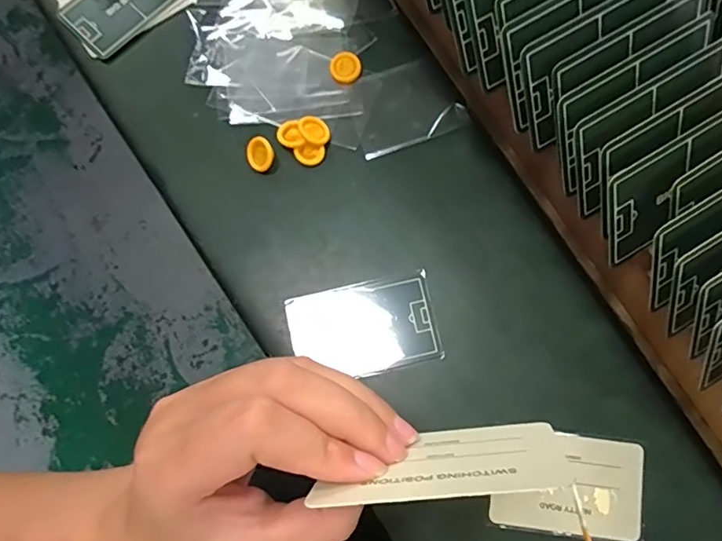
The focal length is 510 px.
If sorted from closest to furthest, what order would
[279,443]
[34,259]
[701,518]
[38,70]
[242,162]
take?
[279,443] < [701,518] < [242,162] < [34,259] < [38,70]

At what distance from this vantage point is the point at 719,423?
0.806 ft

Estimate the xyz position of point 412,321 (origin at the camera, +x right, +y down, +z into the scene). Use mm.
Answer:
(33, 32, 308)

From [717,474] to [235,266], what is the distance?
12.47 inches

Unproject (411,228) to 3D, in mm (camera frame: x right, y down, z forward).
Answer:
(34, -26, 324)

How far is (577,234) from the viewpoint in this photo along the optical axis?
0.949 feet

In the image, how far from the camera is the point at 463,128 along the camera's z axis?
13.33 inches

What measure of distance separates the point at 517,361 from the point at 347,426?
160mm

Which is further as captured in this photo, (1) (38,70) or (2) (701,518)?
(1) (38,70)

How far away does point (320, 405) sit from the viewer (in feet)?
0.55

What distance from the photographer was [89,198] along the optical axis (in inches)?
49.55

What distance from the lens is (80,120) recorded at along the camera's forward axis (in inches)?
51.48

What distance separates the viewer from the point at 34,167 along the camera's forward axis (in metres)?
1.29

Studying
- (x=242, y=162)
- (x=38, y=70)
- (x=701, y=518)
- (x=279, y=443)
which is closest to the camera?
(x=279, y=443)

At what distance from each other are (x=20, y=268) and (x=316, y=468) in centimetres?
128.7

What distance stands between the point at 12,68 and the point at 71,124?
0.23 meters

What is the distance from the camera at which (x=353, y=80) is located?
0.36 m

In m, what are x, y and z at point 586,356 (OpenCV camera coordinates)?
(0.137, 0.052, 0.289)

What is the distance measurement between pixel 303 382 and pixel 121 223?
3.893ft

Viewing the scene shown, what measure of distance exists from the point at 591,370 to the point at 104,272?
112.6 cm

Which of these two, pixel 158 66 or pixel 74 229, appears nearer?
pixel 158 66

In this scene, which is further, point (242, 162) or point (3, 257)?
point (3, 257)

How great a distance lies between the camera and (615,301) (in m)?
0.27
